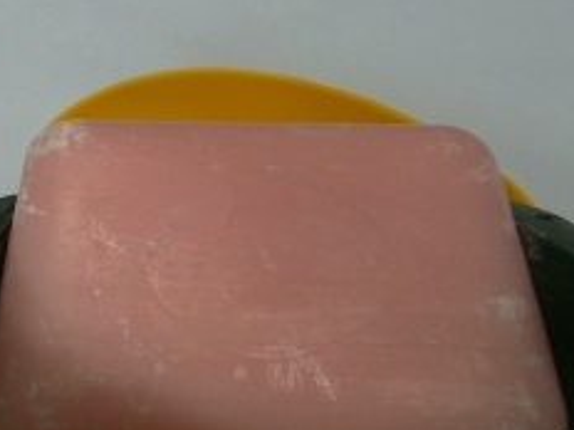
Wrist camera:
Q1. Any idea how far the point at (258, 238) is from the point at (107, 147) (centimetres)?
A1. Best guess: 2.8 centimetres.

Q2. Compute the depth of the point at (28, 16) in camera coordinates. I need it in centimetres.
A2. About 21.8 centimetres from the camera.

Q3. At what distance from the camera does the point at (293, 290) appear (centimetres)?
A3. Depth: 7.3 centimetres.

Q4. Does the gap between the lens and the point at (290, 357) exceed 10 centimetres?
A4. Nope

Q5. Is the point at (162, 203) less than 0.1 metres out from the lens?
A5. Yep

